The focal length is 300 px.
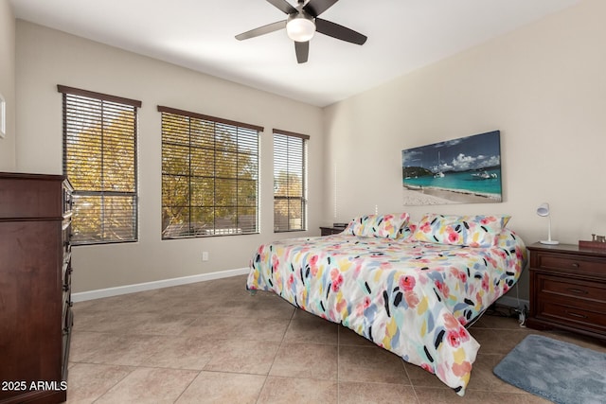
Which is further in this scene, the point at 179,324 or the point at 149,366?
the point at 179,324

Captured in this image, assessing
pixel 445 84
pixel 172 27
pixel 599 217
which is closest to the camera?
pixel 599 217

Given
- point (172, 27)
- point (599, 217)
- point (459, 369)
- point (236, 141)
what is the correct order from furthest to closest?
point (236, 141) > point (172, 27) > point (599, 217) > point (459, 369)

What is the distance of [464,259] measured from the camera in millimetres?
2176

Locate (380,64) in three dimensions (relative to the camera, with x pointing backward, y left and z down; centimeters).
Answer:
(-384, -99, -176)

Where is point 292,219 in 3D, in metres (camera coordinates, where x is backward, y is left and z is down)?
(-5.13, 0.19, 0.31)

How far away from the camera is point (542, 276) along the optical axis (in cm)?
249

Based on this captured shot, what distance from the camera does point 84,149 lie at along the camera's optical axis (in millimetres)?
3281

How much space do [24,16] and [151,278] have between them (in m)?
2.99

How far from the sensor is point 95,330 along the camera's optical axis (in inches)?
98.2

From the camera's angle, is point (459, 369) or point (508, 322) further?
point (508, 322)

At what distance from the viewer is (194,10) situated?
2789mm

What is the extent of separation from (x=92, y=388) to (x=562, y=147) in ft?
13.3

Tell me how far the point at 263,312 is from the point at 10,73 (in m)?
3.19

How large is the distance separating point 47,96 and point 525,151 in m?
4.89

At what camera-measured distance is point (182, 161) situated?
3975mm

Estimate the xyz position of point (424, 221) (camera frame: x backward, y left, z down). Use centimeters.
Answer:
(-336, -136, 22)

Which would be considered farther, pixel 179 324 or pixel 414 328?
pixel 179 324

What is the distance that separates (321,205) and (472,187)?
264cm

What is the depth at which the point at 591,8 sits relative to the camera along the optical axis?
2.62m

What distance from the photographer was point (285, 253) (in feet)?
9.04

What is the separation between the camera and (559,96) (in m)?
2.79

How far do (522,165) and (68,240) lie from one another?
402 cm
